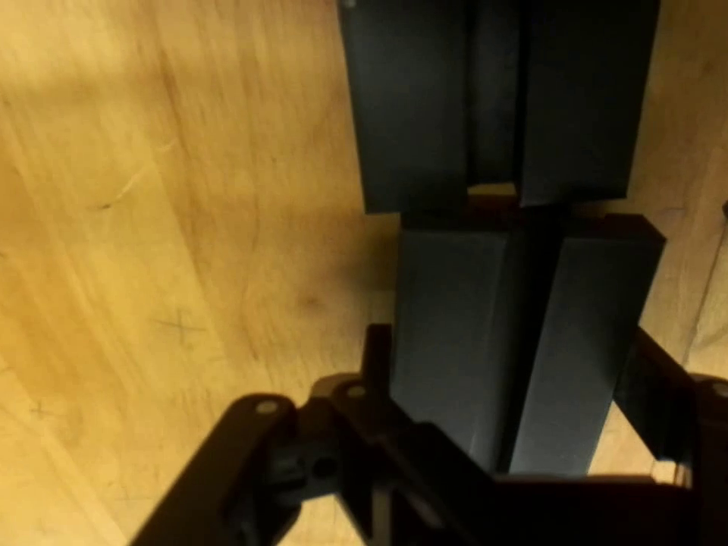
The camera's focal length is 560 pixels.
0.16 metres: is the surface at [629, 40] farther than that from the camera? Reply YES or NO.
NO
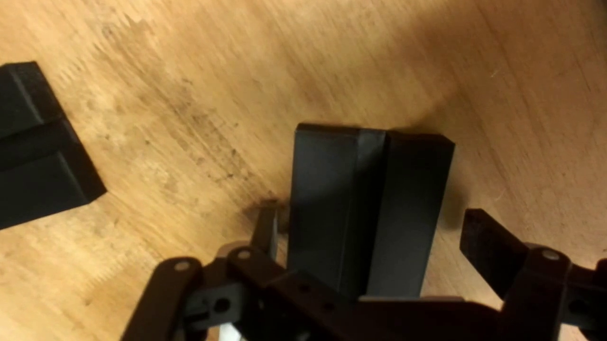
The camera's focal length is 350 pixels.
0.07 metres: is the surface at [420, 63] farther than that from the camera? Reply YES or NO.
YES
